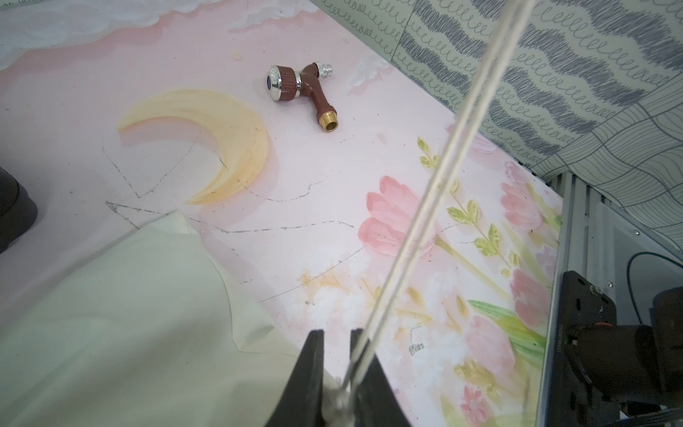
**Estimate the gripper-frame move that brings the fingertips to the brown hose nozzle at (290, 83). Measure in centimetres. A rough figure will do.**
Left by 6 centimetres / up by 8 centimetres / forward by 27 centimetres

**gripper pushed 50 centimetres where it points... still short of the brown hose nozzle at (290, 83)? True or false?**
False

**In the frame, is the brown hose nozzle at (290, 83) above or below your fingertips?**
Above

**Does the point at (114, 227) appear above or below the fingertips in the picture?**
Above

